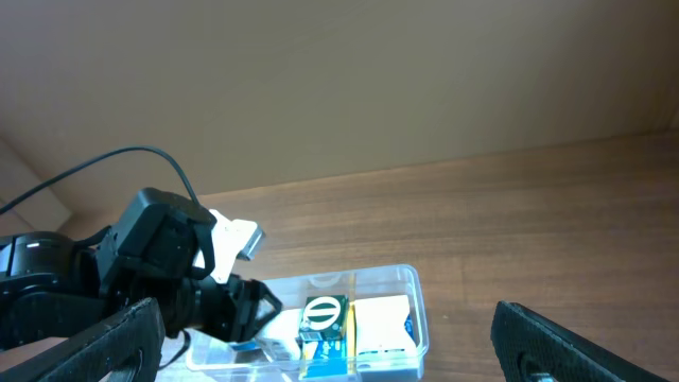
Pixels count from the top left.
### The green Zam-Buk box width in cm?
I'd estimate 6.4 cm.

### Between the green Zam-Buk box at x=324, y=314 and the container at x=225, y=364, what's the distance in cm?
~16.6 cm

### How far does the green Zam-Buk box lie from the point of view of this shot in cm?
Close to 49.4 cm.

